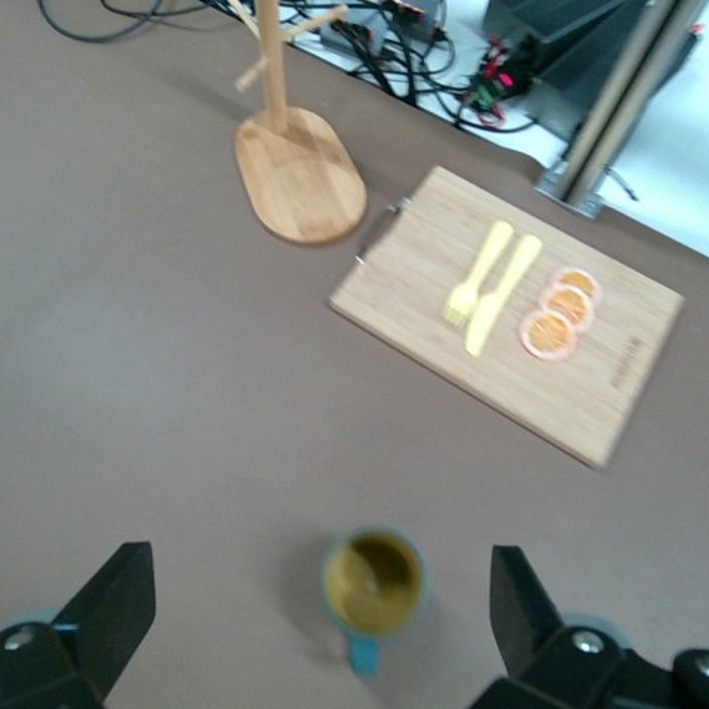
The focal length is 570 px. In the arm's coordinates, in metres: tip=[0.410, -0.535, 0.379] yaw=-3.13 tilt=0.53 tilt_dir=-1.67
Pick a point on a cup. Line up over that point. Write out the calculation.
Cup: at (374, 582)
Spot straight below the gripper: (323, 614)
Gap right in the picture ≈ 0.047 m
Gap up in the picture ≈ 0.025 m
Picture right, in the arm's axes = (cos(yaw), sin(yaw)) = (cos(-3.13), sin(-3.13)) = (-1.000, -0.012)
Picture up, in the arm's axes = (-sin(yaw), cos(yaw)) = (0.012, -1.000)
Move = gap right × picture right + gap up × picture up = 0.047 × (-1.000, -0.012) + 0.025 × (0.012, -1.000) = (-0.047, -0.026) m
New position = tip + move = (0.410, -0.535) + (-0.047, -0.026) = (0.363, -0.561) m
Length of the move = √((-0.047)² + (-0.026)²) = 0.054 m
Lined up to begin with (within 0.02 m)? 0.054 ≥ 0.02, so no
